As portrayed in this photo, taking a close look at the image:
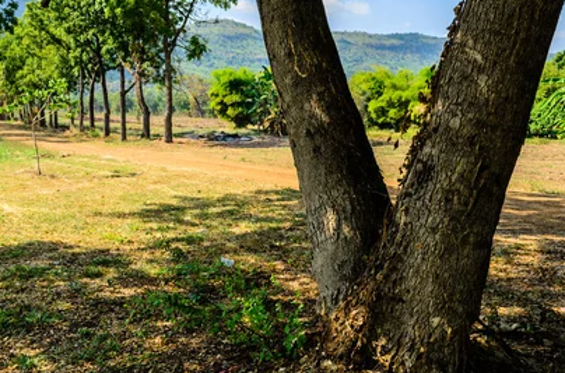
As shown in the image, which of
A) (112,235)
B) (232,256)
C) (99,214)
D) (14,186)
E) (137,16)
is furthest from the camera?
(137,16)

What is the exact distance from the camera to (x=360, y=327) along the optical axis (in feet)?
9.61

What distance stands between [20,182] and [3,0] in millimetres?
22589

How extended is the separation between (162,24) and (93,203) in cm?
1797

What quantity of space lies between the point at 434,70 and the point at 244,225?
626 cm

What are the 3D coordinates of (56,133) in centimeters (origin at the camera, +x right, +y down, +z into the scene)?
(-2018, -475, 4101)

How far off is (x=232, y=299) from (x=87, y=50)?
3178cm

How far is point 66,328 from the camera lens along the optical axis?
438cm

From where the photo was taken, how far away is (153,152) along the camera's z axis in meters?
25.0

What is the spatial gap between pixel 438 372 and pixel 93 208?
368 inches

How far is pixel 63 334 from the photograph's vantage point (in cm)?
427

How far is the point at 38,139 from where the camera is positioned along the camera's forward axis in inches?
1354

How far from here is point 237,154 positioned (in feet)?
82.0

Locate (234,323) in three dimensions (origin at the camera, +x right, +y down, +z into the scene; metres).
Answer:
(-0.40, 1.13, 3.86)

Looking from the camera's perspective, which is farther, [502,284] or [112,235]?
[112,235]

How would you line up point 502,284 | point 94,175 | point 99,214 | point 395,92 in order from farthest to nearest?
point 395,92 > point 94,175 > point 99,214 > point 502,284

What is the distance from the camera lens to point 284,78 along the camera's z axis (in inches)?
130

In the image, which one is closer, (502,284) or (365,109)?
(502,284)

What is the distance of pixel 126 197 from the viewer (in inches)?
470

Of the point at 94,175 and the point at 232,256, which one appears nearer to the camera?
the point at 232,256

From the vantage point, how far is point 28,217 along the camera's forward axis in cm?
962

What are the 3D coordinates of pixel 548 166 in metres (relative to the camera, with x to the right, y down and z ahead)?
(10.30, -0.73, 19.68)

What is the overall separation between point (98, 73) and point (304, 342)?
120ft
